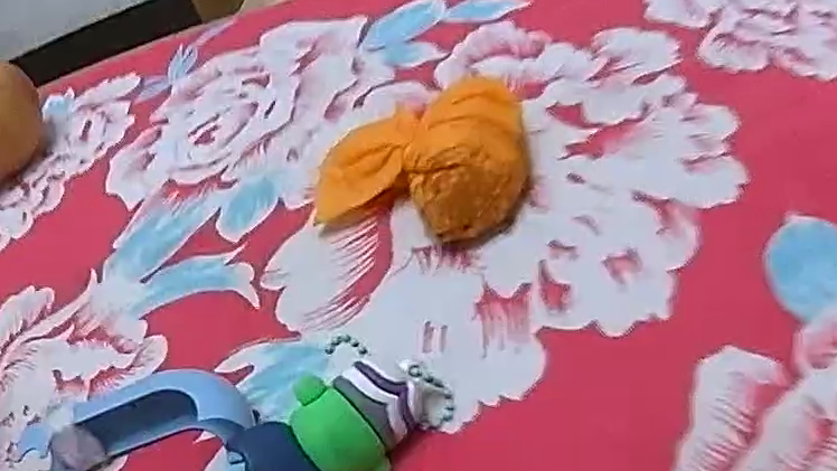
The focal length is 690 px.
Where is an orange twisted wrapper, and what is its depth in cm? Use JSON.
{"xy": [461, 154], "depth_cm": 18.6}
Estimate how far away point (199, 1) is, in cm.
166.7
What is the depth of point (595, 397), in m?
0.158
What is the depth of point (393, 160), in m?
0.207
